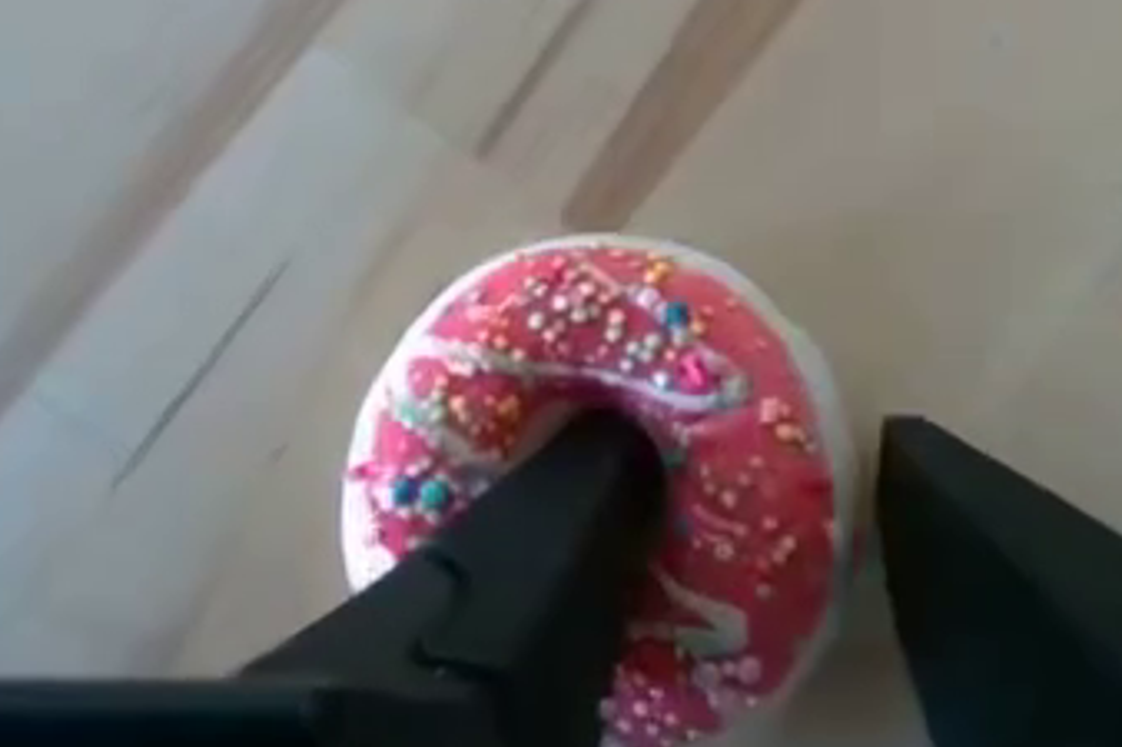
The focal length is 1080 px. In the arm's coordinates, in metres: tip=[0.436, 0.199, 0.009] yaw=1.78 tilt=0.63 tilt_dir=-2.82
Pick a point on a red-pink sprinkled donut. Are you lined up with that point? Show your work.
Red-pink sprinkled donut: pixel (741, 476)
Where the gripper would land, going straight down: (773, 472)
Gap right in the image ≈ -0.003 m
Gap up in the image ≈ -0.001 m
Image right, in the arm's axes = (cos(yaw), sin(yaw)) = (cos(1.78), sin(1.78)) = (-0.208, 0.978)
Image up, in the arm's axes = (-sin(yaw), cos(yaw)) = (-0.978, -0.208)
Move = gap right × image right + gap up × image up = -0.003 × (-0.208, 0.978) + (-0.001) × (-0.978, -0.208) = (0.002, -0.003) m
New position = tip + move = (0.436, 0.199) + (0.002, -0.003) = (0.438, 0.196) m
Length of the move = √(0.002² + (-0.003)²) = 0.004 m
Lined up (within 0.02 m)? 0.004 < 0.02, so yes
